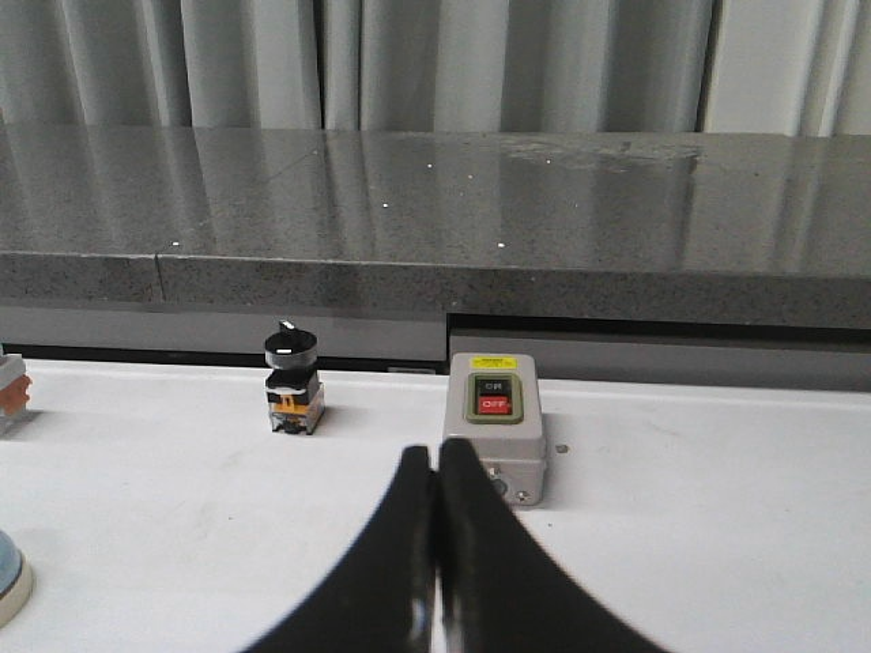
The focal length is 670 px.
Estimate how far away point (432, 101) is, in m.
1.107
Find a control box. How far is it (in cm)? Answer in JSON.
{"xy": [494, 407], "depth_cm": 39.5}
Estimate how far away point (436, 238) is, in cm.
55.2
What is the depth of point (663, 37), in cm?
99.9
